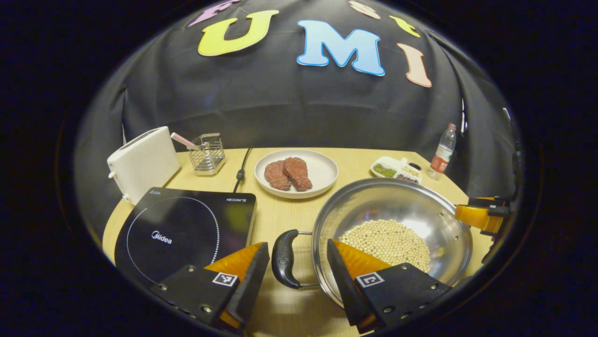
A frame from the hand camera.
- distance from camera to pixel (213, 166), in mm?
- 384 mm.
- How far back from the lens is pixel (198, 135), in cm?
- 52.8 cm.
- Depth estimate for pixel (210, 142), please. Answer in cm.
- 35.0 cm.
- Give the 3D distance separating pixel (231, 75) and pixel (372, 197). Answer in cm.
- 61.5 cm.
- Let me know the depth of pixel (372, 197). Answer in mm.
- 247 mm.
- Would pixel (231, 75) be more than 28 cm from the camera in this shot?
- Yes.
